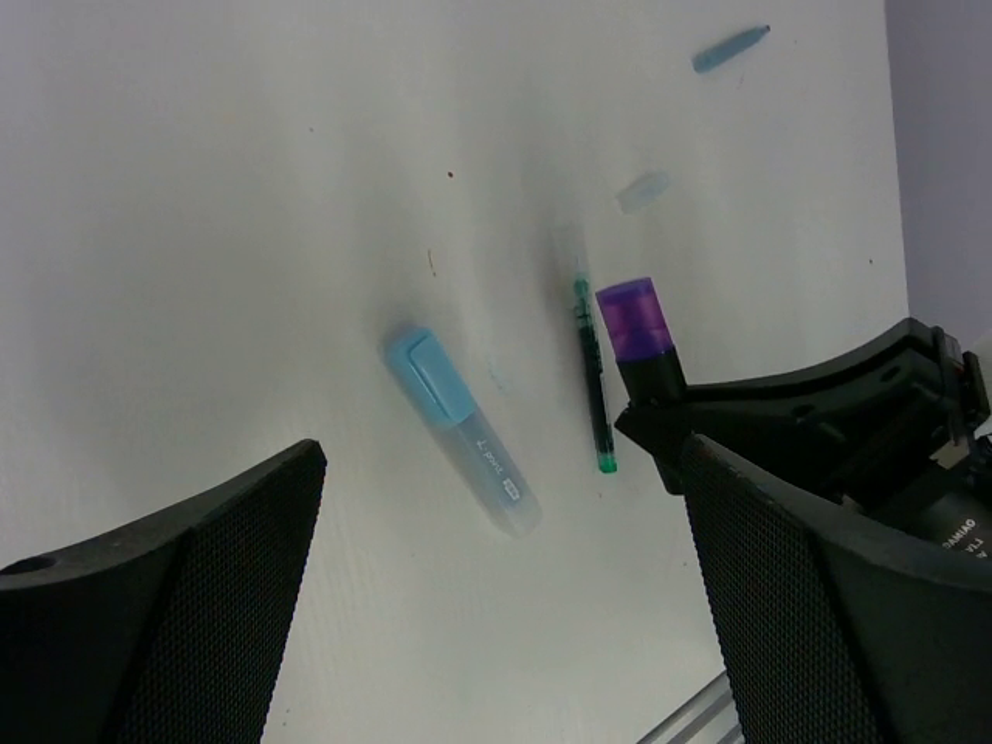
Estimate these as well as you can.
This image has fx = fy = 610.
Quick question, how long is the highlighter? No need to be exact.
about 0.12 m
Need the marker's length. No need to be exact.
about 0.06 m
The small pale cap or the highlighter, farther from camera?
the small pale cap
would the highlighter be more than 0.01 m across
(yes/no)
yes
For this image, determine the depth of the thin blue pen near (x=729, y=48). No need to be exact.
about 0.44 m
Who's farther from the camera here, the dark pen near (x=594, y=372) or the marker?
the dark pen
